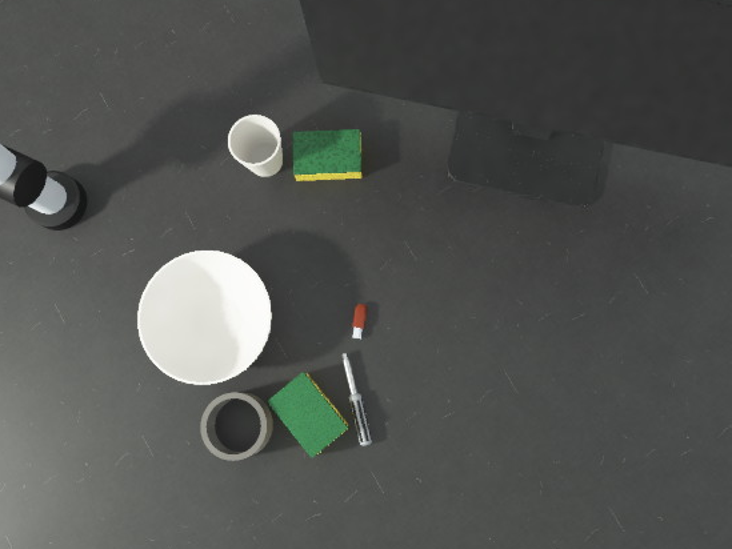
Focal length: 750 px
The camera is separated from the bowl at pixel (x=204, y=317) by 110.3 cm.
The camera's distance to the sponge at pixel (x=308, y=415) comes out to 104.0 cm.
Looking through the camera, the cup at pixel (x=256, y=144) is about 113.2 cm away.
Measured from the camera, the surface at (x=198, y=264) is 107.5 cm away.
Relative to the camera, the surface at (x=414, y=409) sits at a depth of 107.1 cm.
The vector from the surface at (x=327, y=93) to the sponge at pixel (x=308, y=415) has a length of 48.5 cm.
